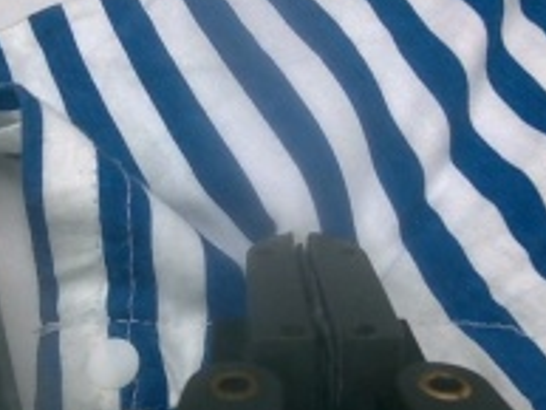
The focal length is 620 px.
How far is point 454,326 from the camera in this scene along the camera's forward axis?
0.12 m

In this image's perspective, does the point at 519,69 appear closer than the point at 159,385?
No

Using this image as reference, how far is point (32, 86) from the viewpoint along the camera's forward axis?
0.518ft

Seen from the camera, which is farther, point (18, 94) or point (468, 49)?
point (468, 49)

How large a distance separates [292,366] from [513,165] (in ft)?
0.32

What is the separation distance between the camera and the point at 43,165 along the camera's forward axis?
0.433 ft

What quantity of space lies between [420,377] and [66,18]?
142 millimetres

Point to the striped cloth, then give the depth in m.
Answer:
(292, 154), 0.150 m

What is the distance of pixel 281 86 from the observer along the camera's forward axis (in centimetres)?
16.4

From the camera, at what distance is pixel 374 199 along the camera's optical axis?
0.476 ft

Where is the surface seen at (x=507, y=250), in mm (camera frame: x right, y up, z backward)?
(52, -10, -137)

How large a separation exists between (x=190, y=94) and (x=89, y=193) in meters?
0.04

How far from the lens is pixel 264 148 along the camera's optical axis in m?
0.15

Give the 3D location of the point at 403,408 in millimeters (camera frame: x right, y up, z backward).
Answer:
(15, -24, -70)

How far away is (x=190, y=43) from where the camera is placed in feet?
0.55

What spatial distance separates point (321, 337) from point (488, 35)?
4.79 inches

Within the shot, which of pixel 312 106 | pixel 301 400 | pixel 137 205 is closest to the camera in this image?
pixel 301 400

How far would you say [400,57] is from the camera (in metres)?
0.17

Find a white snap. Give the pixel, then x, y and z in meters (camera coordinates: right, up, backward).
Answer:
(108, 363), at (-0.031, -0.029, -0.111)
